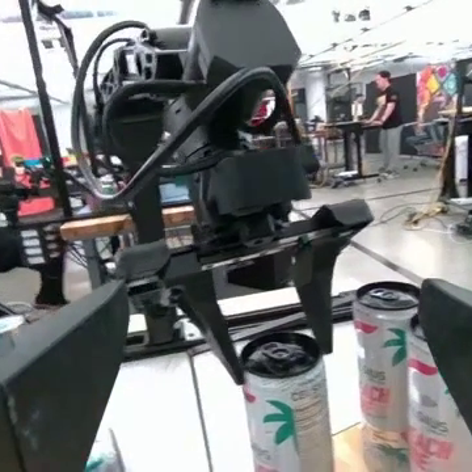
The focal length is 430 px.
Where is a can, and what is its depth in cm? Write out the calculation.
Pixel: (286, 395)
Edges: (245, 408), (326, 399)
Size in the image = √((326 - 245)² + (408 - 399)²) = 81 px
Actual size ≈ 5.2 cm
Distance from the camera = focal length × actual size / size in the image = 430 × 5.2 / 81 = 27.6 cm
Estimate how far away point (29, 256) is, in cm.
205.6
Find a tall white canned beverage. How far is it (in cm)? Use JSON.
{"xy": [443, 447], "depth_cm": 27.8}
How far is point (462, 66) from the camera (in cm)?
353.3
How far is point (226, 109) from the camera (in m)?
0.267
